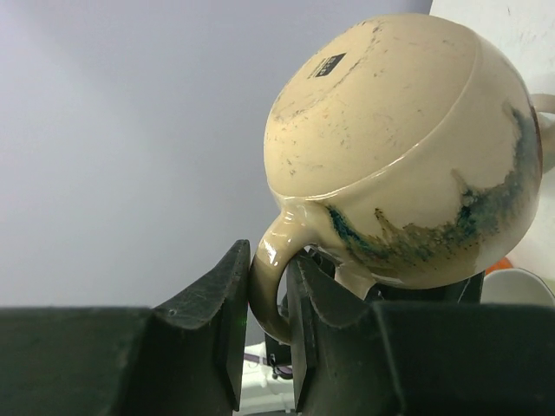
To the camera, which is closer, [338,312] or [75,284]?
[338,312]

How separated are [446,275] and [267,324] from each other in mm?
68

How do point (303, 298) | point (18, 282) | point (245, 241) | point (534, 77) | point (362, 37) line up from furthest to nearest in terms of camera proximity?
point (18, 282)
point (534, 77)
point (245, 241)
point (362, 37)
point (303, 298)

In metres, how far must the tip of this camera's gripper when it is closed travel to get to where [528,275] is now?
0.280

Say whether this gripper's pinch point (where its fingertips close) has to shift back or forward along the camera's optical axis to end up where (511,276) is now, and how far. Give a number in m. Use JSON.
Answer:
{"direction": "forward", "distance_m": 0.170}

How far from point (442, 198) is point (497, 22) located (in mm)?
581

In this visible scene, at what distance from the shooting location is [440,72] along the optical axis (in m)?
0.103

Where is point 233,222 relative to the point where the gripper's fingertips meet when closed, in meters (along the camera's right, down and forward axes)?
(-0.080, 0.012, 0.522)

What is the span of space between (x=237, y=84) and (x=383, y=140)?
57.3 cm

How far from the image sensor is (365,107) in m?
0.109

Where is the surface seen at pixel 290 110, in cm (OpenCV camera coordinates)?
(0.5, -3.5, 12.4)

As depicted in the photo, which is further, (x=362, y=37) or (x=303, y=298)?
(x=362, y=37)

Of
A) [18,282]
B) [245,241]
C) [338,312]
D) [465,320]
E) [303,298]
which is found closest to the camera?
[465,320]

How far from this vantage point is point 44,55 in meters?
0.529

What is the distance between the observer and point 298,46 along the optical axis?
653mm

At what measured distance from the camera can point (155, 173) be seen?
61.1 cm

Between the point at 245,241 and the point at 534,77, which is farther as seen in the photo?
the point at 534,77

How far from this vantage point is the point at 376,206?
11.0cm

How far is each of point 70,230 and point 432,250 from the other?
2.038 feet

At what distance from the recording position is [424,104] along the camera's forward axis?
0.103 metres

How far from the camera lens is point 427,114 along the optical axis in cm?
10.2

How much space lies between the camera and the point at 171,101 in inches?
23.57

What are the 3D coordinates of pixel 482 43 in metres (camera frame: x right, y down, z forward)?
(0.066, -0.052, 0.108)

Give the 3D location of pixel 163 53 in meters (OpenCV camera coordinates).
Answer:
(-0.193, -0.264, 0.582)

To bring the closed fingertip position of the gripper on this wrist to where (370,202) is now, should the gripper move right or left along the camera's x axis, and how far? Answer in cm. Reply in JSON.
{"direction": "right", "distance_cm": 3.3}

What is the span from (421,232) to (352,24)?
2.255 ft

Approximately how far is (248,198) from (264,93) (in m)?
0.203
